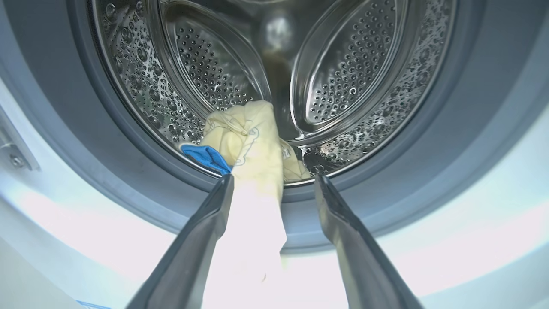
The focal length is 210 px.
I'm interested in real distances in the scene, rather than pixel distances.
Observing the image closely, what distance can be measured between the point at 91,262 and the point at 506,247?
376mm

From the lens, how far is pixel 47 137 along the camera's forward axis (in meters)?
0.14

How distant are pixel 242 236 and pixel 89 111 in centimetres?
16.4

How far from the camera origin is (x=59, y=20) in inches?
5.37

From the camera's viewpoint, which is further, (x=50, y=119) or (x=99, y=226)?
(x=99, y=226)

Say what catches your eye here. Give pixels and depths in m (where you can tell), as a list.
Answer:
- grey gasket [107, 171]: 0.166 m
- clothes [249, 141]

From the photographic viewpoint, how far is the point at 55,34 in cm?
13.6

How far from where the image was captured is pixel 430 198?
0.14 meters

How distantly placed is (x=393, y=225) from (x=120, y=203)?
22.9 centimetres

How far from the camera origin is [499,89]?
102 mm

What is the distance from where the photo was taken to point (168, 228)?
19.3 centimetres

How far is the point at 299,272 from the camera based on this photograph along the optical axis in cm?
20.9

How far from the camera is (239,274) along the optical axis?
0.17 m

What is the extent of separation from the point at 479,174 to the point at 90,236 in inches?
13.21

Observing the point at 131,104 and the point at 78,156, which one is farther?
the point at 131,104

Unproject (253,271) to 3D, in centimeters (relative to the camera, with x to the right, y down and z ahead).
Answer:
(-1.7, 10.2, 17.4)

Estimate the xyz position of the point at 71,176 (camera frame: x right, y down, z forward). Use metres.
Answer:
(-0.167, 0.021, 0.166)

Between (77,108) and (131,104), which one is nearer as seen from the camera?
(77,108)
